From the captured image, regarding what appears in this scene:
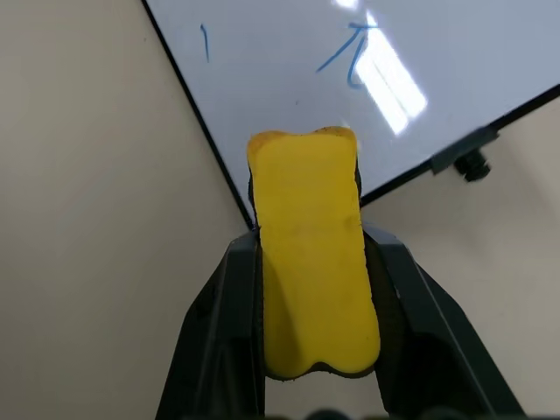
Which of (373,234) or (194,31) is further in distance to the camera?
(194,31)

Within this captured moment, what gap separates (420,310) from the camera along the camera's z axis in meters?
0.063

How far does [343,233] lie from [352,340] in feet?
0.077

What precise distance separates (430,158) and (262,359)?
0.150m

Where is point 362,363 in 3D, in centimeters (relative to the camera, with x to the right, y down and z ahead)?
(1.8, 3.2, 7.1)

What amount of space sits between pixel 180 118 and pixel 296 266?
19.4cm

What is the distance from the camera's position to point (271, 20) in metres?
0.217

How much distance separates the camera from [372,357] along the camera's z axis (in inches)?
2.78

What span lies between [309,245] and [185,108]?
0.196 m

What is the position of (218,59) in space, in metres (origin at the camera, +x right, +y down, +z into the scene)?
(-0.038, -0.101, 0.231)

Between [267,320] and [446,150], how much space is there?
0.145 m

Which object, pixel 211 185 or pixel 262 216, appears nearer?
pixel 262 216

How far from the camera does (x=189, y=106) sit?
245 millimetres

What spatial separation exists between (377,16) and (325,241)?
17.0cm

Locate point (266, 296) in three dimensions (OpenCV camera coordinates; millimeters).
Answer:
(-2, 19, 76)

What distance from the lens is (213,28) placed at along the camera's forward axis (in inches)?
9.18

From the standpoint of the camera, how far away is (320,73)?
0.205 meters

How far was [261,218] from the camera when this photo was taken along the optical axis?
85mm

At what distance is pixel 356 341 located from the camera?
2.81 inches

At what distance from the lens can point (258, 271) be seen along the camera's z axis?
2.97 inches
